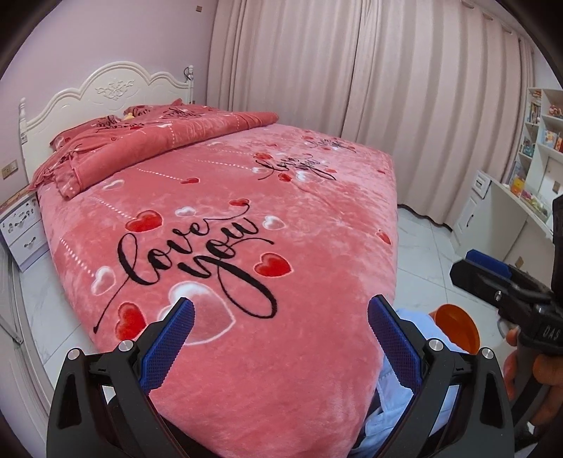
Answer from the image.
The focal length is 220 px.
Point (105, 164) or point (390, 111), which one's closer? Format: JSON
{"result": "point (105, 164)"}
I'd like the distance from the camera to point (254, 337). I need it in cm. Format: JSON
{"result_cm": 24}
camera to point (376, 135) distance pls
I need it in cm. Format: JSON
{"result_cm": 157}
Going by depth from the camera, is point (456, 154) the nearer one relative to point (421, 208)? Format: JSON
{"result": true}
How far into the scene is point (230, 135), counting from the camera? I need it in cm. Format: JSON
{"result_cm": 118}
